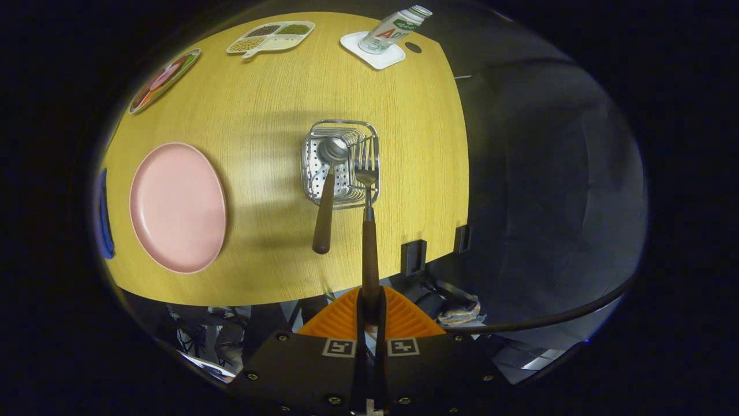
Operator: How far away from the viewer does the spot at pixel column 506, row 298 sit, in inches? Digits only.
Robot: 26.5
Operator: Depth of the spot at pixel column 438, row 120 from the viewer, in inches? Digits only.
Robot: 14.4
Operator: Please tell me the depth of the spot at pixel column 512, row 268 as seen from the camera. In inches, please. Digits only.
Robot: 25.0
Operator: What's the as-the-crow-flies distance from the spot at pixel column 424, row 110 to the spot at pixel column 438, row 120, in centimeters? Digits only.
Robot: 4.7
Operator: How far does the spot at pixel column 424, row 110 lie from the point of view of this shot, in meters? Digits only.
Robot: 0.344
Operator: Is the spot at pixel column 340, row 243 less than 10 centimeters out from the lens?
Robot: nope
